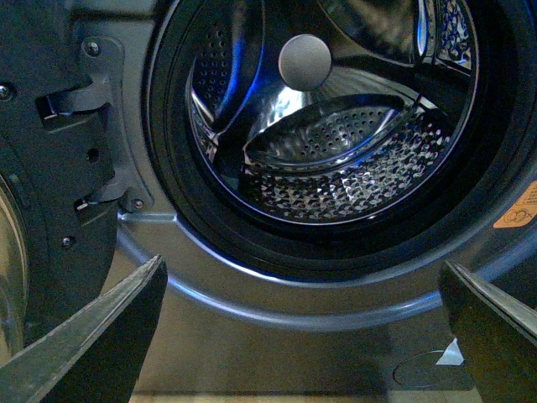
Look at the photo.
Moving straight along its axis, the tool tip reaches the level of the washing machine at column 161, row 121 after 0.218 m.
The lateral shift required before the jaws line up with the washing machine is 0.105 m to the left.
